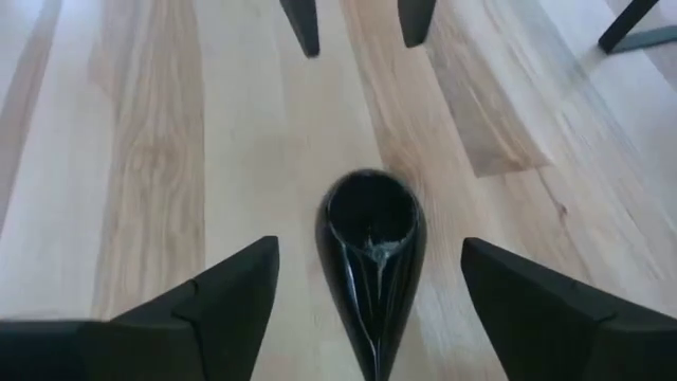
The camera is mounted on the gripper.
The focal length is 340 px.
Of the point at 113,126 and the glossy black teardrop mini plate at 370,249, the camera is farther from the point at 113,126.
The z-distance from the camera to the point at 176,249 is 15.3 cm.
From where the picture was taken, the point at 162,122 is about 18.3 cm away.
Of the point at 478,336 and the point at 121,144, the shallower in depth is the point at 478,336.
When the point at 345,339 and the point at 482,147 are compared by camera distance, the farther is the point at 482,147.
